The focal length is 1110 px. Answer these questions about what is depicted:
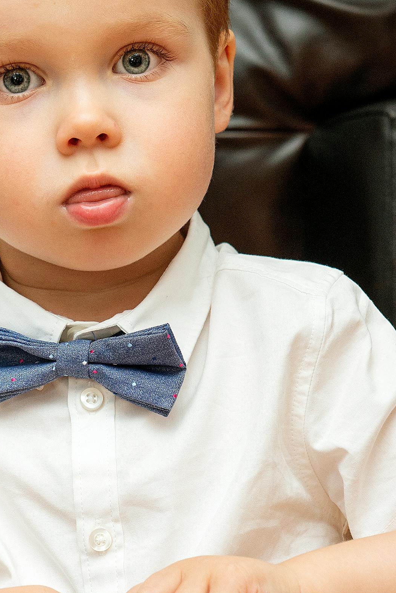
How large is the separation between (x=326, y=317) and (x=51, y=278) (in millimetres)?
178

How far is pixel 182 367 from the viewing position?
0.68m

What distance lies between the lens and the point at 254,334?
71cm

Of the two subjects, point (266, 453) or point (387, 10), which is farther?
point (387, 10)

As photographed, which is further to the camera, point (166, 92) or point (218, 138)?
point (218, 138)

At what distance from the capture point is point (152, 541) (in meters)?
0.66

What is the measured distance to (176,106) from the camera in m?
0.65

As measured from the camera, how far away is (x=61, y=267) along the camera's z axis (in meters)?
0.71

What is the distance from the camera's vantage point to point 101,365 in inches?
26.5

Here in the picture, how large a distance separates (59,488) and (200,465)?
9 centimetres

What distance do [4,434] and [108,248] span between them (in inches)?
5.3

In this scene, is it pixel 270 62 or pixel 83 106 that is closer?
pixel 83 106

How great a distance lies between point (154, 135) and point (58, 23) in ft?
0.27

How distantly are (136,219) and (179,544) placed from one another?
20cm

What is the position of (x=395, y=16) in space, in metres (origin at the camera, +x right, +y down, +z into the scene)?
(0.15, -0.22, 0.88)

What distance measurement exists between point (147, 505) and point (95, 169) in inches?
8.0

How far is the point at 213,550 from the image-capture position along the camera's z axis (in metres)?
0.66

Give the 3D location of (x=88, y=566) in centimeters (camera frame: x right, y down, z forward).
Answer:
(-7, 16, 66)

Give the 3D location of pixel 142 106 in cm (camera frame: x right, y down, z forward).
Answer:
(-3, -11, 64)

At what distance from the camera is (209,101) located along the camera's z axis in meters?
0.68

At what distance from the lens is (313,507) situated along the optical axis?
0.70 meters
